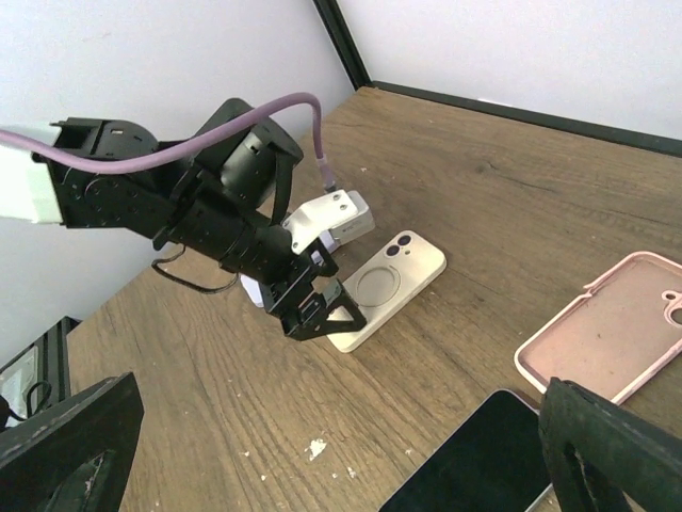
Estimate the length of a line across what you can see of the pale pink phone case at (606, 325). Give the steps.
Real span: about 8.1 cm
Edges: (579, 296), (653, 374)
Span in the image = sqrt((653 - 579)^2 + (374 - 296)^2) = 108 px
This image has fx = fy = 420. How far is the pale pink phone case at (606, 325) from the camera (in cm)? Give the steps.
Distance = focal length * real span / span in the image = 420 * 8.1 / 108 = 31.5 cm
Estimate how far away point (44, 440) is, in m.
0.066
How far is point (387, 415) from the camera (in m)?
0.370
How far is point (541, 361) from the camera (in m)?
0.338
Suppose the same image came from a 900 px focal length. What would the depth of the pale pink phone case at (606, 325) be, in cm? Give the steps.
Distance = focal length * real span / span in the image = 900 * 8.1 / 108 = 67.5 cm
